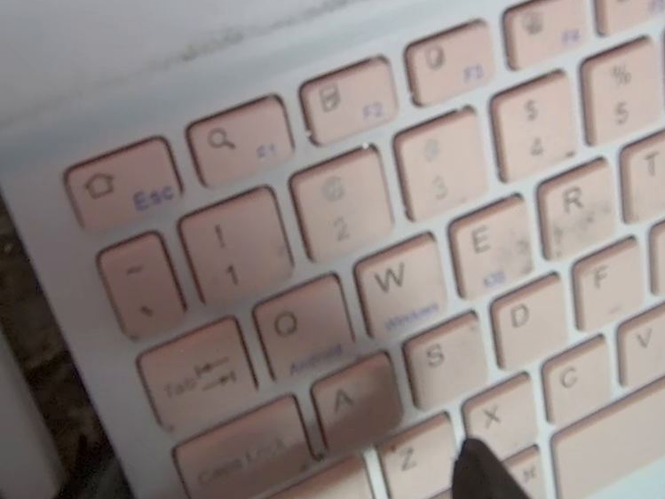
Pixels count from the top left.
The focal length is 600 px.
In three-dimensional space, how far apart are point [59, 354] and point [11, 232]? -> My estimate is 0.8 in.
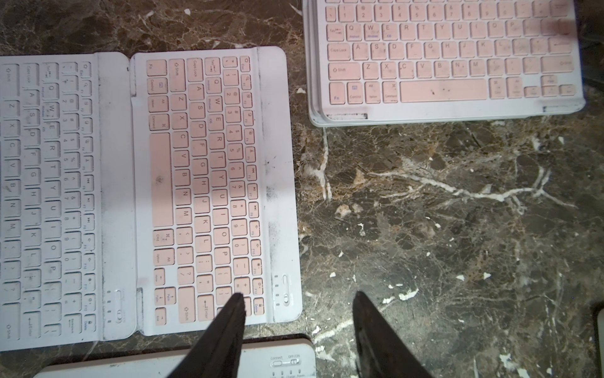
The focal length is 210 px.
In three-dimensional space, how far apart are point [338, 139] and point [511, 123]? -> My estimate is 7.5 in.
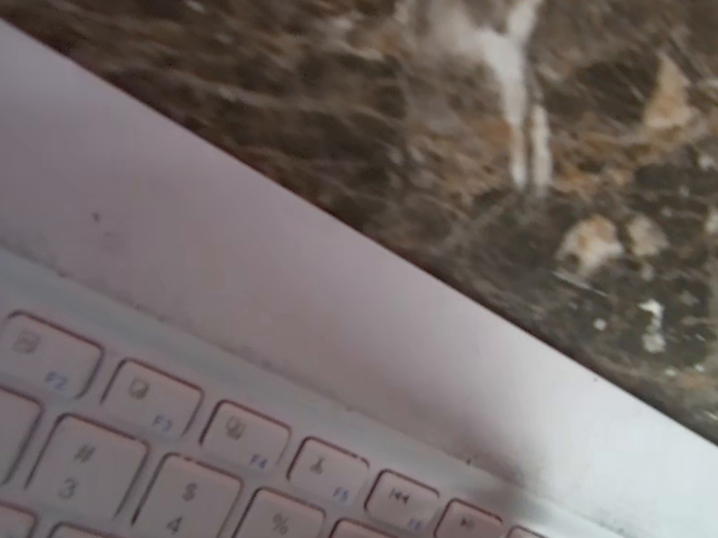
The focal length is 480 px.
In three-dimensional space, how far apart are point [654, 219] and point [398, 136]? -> My estimate is 2.4 in.
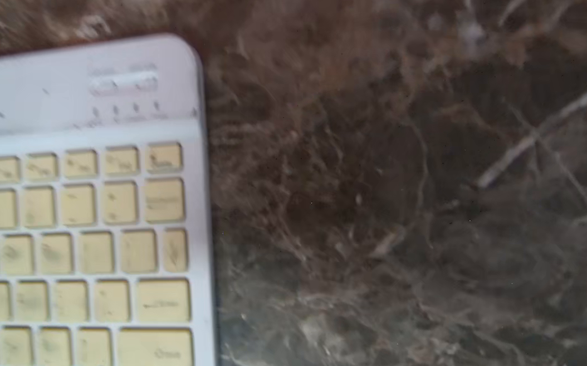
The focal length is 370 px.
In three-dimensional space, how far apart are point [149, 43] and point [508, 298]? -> My estimate is 5.7 in.
